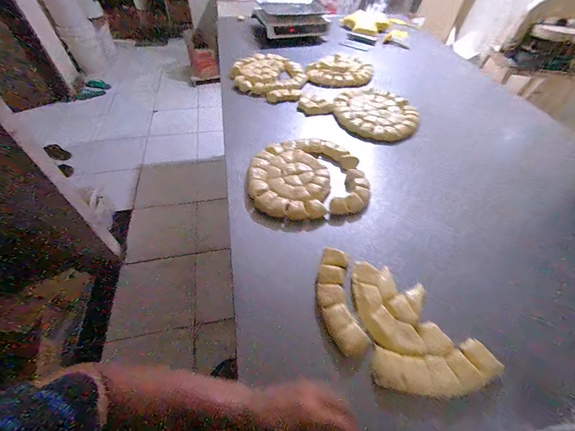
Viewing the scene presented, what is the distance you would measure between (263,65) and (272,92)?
0.732ft

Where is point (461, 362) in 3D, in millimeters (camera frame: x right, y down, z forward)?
(270, 228, 399)

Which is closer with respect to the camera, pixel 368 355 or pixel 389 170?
pixel 368 355

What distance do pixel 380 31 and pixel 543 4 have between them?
1.105 meters

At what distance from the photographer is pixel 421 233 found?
1.891ft

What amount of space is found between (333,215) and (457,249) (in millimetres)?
271

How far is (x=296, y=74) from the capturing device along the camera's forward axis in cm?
100.2

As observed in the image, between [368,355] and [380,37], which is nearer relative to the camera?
[368,355]

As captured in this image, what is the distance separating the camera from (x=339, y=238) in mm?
572

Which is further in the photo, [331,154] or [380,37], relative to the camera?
[380,37]

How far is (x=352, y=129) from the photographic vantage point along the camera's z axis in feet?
2.674

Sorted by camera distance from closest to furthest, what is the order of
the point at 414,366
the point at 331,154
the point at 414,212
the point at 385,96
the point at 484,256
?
the point at 414,366, the point at 484,256, the point at 414,212, the point at 331,154, the point at 385,96

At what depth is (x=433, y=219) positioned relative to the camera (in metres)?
0.602

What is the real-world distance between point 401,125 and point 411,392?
0.731m

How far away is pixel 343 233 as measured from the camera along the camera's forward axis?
1.891 feet

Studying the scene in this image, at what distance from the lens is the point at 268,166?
66.2cm

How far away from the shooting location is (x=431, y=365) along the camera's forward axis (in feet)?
1.314

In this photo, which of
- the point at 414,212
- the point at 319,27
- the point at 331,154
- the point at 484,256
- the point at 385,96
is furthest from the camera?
the point at 319,27

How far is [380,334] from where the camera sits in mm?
430

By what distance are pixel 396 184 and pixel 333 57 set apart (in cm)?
71.5

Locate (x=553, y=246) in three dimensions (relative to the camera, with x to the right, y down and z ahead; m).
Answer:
(0.523, 0.062, 0.507)

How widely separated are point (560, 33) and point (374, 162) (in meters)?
1.997

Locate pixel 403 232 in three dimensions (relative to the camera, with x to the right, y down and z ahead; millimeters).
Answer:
(261, 39, 579)
